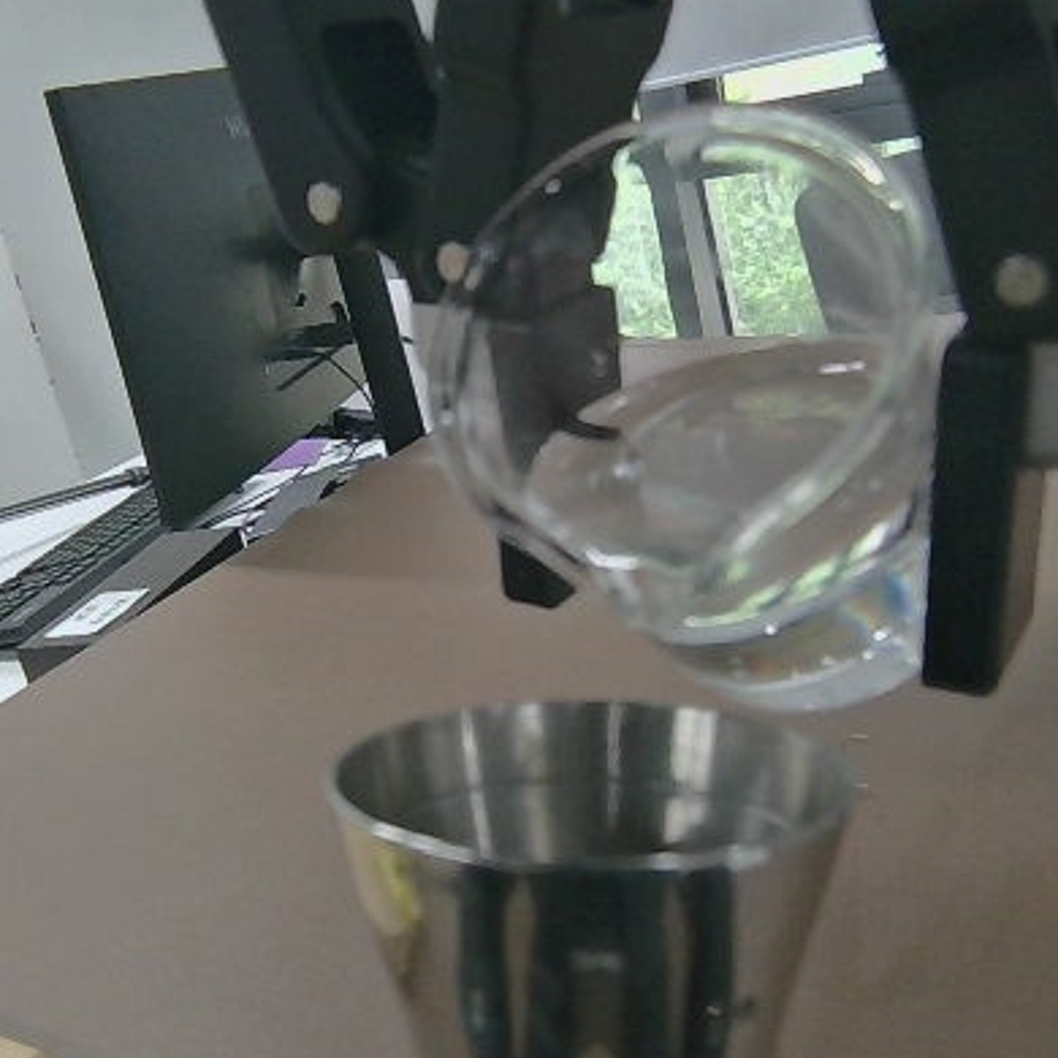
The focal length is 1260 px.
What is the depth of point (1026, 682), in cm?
55.8
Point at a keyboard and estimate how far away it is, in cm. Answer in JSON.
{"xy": [52, 584], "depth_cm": 122.0}
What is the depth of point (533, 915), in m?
0.13
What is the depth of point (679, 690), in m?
0.61
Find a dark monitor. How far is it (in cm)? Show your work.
Pixel: (240, 332)
Endpoints: (183, 74), (286, 445)
Apparent size = √((286 − 183)² + (445 − 74)²) = 385 px
True size ≈ 31.1 cm
Distance from the camera = focal length × true size ÷ apparent size = 1260 × 31.1 ÷ 385 = 101.8 cm
